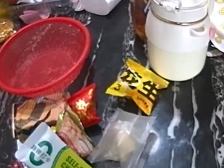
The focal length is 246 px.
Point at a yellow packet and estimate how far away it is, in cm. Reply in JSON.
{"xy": [137, 87], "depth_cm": 36.1}
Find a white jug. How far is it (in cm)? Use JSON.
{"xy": [176, 30], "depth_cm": 30.4}
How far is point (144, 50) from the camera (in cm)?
44.5
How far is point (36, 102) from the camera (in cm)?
37.8
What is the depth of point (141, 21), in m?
0.409
